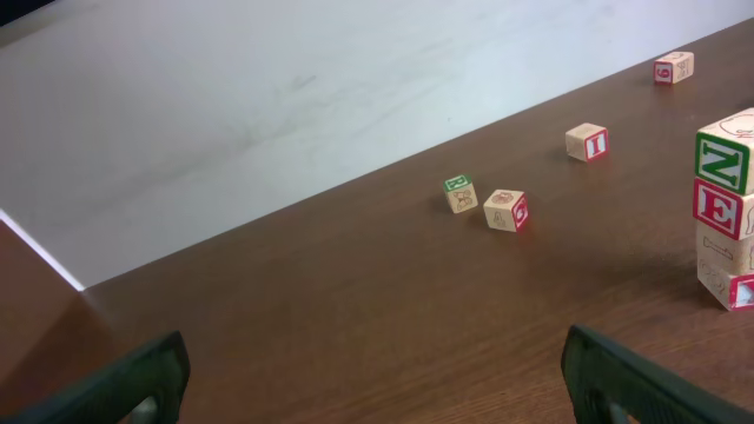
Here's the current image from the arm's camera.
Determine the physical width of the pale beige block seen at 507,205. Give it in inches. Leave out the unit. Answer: 1.7
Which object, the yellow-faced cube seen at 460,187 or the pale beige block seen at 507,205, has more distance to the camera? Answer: yellow-faced cube
